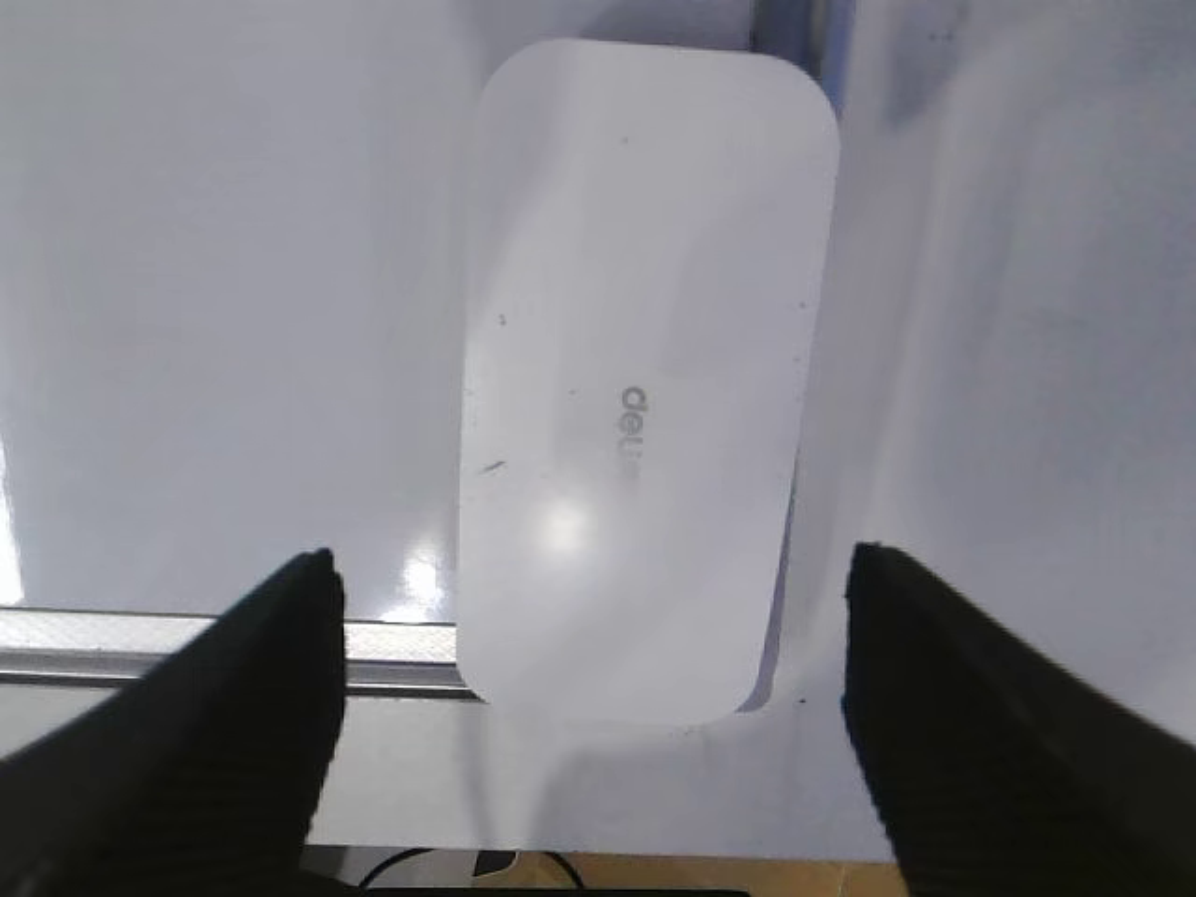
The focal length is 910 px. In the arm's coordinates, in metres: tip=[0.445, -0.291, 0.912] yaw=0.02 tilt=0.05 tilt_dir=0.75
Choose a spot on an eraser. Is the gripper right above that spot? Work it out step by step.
Eraser: pixel (645, 374)
Where the gripper would land: (578, 448)
Error right in the picture ~ 0.012 m
Error up in the picture ~ 0.014 m
Picture right, in the arm's axes = (cos(yaw), sin(yaw)) = (cos(0.02), sin(0.02)) = (1.000, 0.020)
Picture up, in the arm's axes = (-sin(yaw), cos(yaw)) = (-0.020, 1.000)
Move = error right * picture right + error up * picture up = 0.012 * (1.000, 0.020) + 0.014 * (-0.020, 1.000) = (0.012, 0.014) m
Target = tip + move = (0.445, -0.291) + (0.012, 0.014) = (0.457, -0.277) m
Distance to move = sqrt(0.012**2 + 0.014**2) = 0.018 m
Lined up (within 0.02 m)? 0.018 < 0.02, so yes
